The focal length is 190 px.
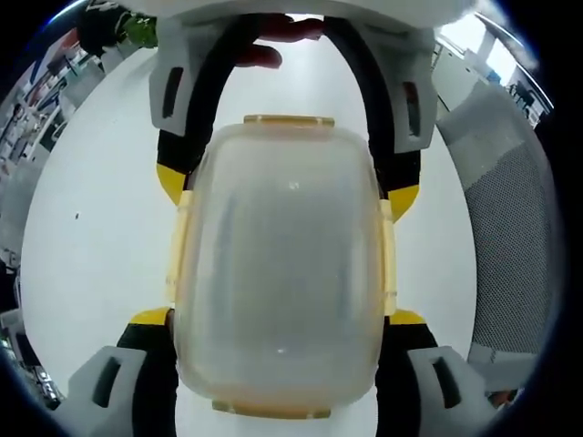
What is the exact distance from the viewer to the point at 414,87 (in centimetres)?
4.9

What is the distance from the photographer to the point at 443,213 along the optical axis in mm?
172

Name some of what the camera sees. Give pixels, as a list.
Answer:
- clear plastic food container [282, 264]
- white table [100, 237]
- grey mesh chair [510, 237]

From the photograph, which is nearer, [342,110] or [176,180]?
[176,180]

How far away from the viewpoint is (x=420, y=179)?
18.6cm

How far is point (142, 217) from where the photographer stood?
0.563 feet

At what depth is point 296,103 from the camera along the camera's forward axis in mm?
223

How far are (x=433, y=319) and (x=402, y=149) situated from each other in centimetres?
17.6

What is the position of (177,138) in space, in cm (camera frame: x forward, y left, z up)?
(8.1, 5.5, 4.1)

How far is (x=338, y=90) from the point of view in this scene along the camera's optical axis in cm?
23.7

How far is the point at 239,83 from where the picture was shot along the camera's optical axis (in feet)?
0.802

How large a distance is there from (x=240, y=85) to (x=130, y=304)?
33.1cm

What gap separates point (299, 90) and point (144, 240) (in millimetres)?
278

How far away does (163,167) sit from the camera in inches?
3.71

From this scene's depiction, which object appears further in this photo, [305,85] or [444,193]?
[305,85]

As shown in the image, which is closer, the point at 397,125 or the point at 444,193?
the point at 397,125

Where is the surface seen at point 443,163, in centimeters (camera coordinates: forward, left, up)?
(19.8, -22.4, 8.1)

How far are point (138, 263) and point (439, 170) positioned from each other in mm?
381
